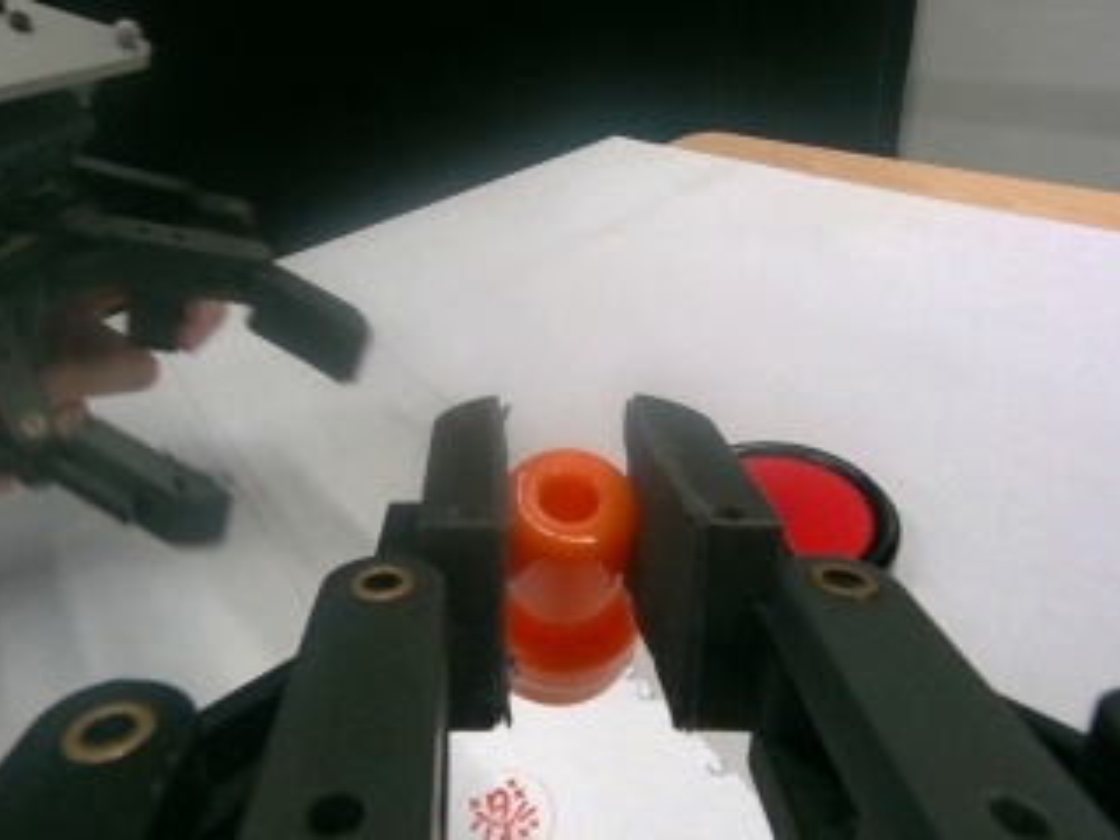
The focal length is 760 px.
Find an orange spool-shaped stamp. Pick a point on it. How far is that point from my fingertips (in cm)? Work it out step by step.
Where the fingertips would meet: at (559, 463), depth: about 11.2 cm
Orange spool-shaped stamp: at (575, 516), depth: about 9.3 cm
Forward = object depth - fingertip depth = 9.3 - 11.2 = -1.9 cm
Right of the fingertips: about 0.1 cm
Down from the fingertips: about 0.5 cm
Distance = sqrt(forward^2 + right^2 + down^2) = sqrt((-1.9)^2 + 0.1^2 + 0.5^2) = 2.0 cm
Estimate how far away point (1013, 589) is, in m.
0.203
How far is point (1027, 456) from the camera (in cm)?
24.3
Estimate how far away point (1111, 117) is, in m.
1.296
